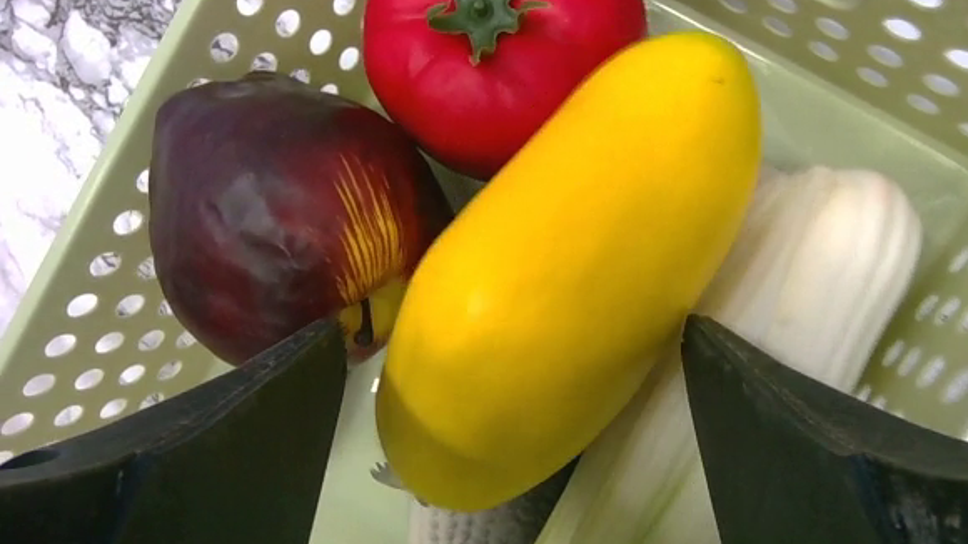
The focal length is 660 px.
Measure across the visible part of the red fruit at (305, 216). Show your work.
Physical size ≈ 7.4 cm
Endpoints: (148, 223), (449, 211)
Apparent size = √((449 − 148)² + (223 − 211)²) = 301 px
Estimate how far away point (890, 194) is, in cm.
15.2
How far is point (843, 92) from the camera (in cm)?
19.1
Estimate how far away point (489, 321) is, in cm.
12.1
